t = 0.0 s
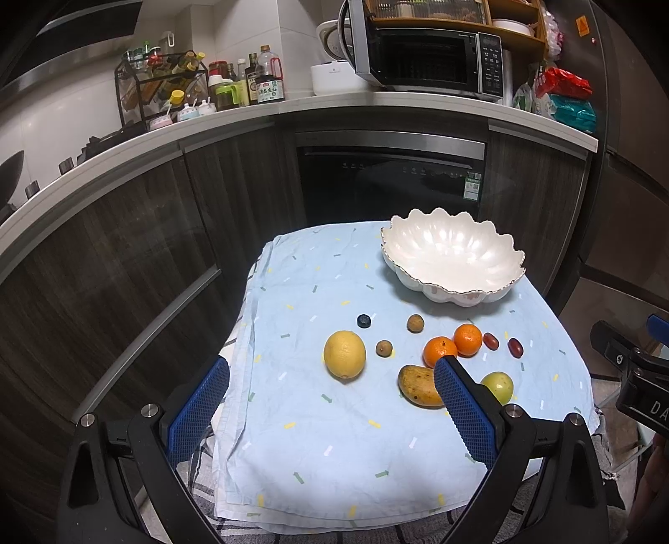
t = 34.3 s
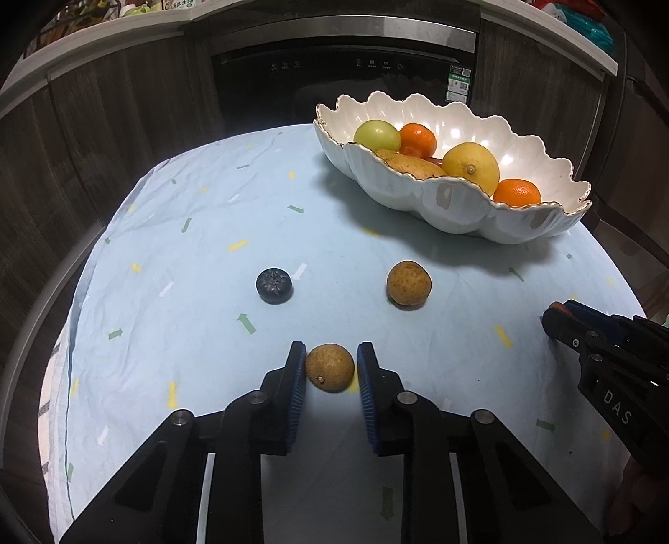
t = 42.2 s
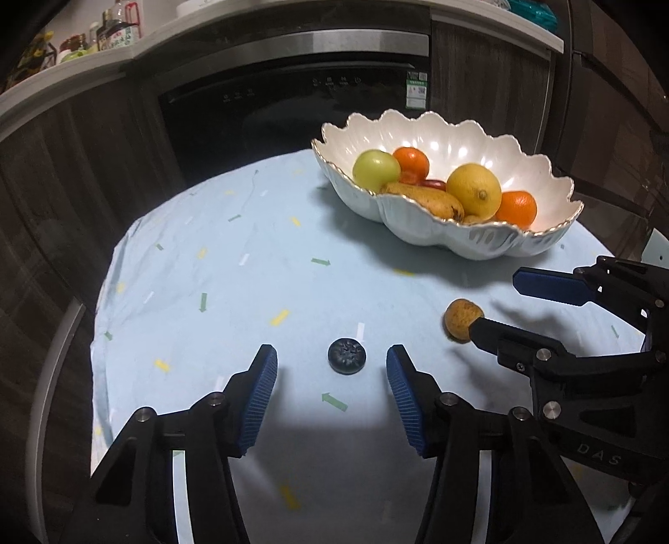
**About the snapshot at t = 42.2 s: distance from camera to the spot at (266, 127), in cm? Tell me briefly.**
Estimated at 46.0 centimeters.

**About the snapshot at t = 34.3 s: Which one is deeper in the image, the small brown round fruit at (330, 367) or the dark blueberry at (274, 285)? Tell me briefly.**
Farther: the dark blueberry

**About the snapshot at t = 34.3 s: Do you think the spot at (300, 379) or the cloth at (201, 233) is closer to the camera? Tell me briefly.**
Looks like the spot at (300, 379).

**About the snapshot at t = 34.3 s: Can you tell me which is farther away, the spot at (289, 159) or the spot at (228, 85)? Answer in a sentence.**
The spot at (228, 85) is further away.

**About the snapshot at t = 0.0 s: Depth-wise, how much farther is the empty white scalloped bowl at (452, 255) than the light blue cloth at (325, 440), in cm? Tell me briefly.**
About 24.8 centimeters.

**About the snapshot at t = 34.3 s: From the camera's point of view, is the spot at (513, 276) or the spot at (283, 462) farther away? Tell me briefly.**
The spot at (513, 276), by depth.

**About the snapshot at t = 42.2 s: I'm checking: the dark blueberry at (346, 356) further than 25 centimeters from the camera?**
Nope

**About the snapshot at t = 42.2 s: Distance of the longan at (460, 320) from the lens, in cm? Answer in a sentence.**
It's 14.1 centimeters away.

